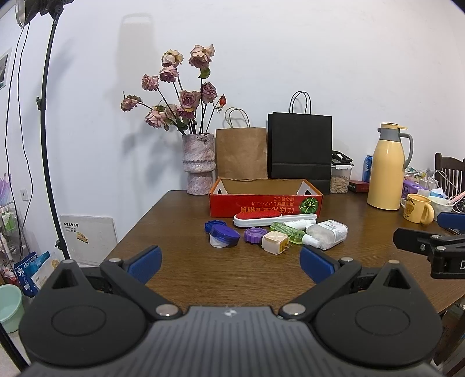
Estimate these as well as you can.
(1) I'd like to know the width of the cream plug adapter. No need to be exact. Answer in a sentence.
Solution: A grasp on the cream plug adapter requires a jaw opening of about 6 cm.
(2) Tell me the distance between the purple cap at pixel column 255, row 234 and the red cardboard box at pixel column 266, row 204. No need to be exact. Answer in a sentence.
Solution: A string stretched from the purple cap to the red cardboard box would measure 15 cm.
